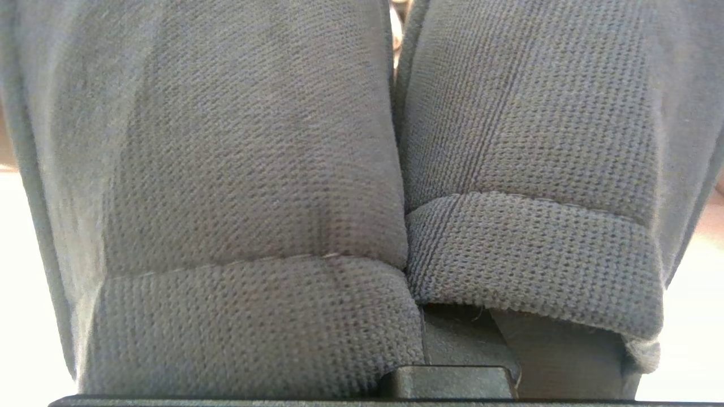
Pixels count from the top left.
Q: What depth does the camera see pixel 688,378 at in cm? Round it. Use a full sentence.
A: The depth at pixel 688,378 is 76 cm.
